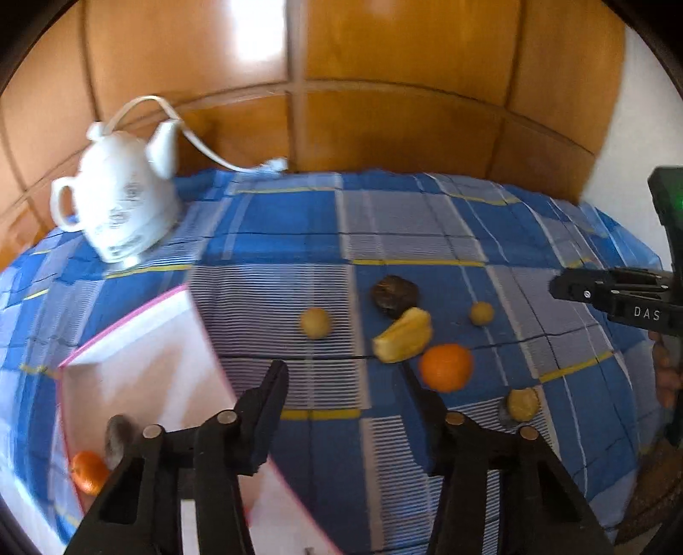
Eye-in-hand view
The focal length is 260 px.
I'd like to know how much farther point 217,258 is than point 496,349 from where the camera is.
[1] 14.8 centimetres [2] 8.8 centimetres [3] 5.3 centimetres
[3]
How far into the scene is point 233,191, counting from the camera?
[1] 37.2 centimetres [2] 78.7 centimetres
[1]
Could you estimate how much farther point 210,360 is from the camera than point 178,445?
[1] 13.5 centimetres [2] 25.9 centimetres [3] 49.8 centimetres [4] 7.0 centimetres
[1]
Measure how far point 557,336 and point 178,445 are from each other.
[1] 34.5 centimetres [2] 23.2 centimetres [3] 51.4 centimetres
[1]
